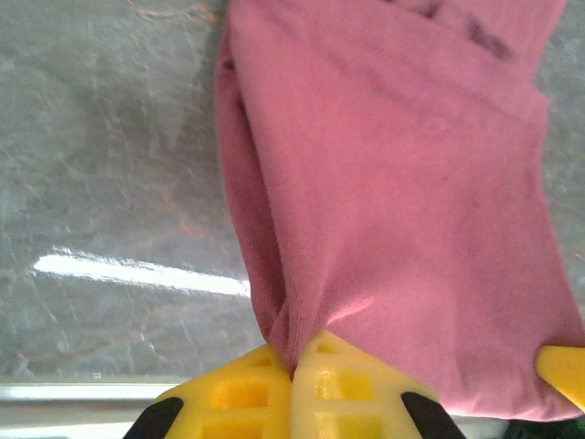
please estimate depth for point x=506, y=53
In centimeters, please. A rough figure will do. 23 cm
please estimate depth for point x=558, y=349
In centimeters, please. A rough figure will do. 18 cm
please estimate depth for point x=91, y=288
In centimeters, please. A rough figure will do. 17 cm
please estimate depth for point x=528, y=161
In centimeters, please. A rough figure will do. 25 cm
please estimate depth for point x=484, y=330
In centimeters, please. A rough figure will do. 19 cm
